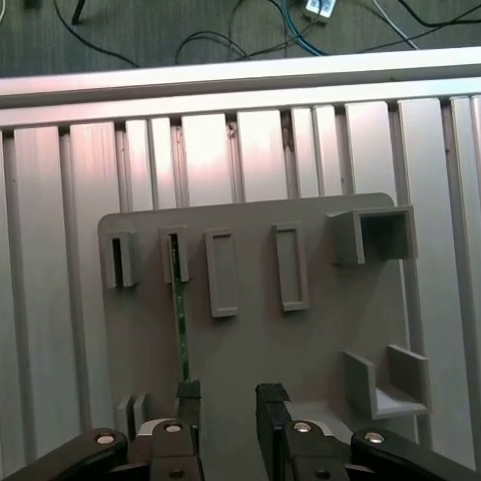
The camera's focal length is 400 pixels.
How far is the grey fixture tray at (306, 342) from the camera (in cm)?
27.6
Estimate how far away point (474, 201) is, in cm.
28.7
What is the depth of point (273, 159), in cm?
28.4
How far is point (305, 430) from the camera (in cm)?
10.9
